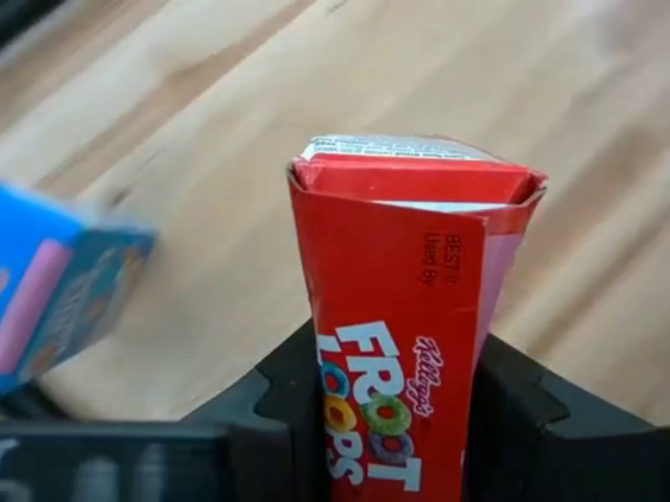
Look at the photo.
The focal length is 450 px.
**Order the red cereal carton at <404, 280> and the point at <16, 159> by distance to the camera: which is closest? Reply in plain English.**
The red cereal carton at <404, 280> is closest.

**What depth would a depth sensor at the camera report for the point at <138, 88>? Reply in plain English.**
The point at <138, 88> sits about 301 mm away.

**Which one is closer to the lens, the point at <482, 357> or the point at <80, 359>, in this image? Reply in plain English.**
the point at <482, 357>

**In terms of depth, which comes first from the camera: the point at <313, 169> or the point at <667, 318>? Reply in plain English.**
The point at <313, 169>.

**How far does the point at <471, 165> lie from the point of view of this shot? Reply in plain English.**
The depth is 63 mm.

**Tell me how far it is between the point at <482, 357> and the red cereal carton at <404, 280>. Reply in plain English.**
The distance is about 26 mm.

